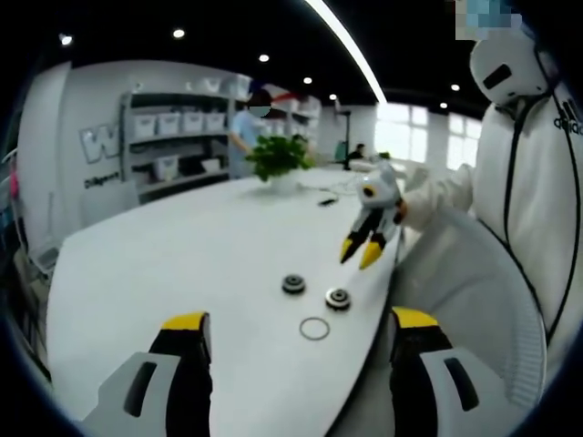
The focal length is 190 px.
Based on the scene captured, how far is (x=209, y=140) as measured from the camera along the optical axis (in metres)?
2.628

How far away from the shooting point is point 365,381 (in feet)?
0.589

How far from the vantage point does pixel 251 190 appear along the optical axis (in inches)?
42.91

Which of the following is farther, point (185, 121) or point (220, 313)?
point (185, 121)

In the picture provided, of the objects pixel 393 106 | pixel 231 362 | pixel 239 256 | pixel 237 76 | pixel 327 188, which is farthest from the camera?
pixel 393 106

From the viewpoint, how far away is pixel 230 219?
65.5cm

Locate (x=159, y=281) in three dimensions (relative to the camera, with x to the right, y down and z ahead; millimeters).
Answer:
(-290, 123, 323)

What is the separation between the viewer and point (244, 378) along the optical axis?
0.175 meters

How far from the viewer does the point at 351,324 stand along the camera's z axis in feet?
0.862

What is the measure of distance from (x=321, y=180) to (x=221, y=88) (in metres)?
2.219

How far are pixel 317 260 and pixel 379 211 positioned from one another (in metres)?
0.176

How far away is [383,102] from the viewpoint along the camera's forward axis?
161.24 inches

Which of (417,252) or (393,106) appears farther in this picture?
(393,106)

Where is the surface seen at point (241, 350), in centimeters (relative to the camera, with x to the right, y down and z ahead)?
(-7.4, 17.3, 21.4)

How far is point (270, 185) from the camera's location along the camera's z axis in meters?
1.224

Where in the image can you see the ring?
(314, 329)

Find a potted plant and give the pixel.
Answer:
(278,157)

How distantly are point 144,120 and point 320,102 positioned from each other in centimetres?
451.7

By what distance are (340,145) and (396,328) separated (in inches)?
88.62
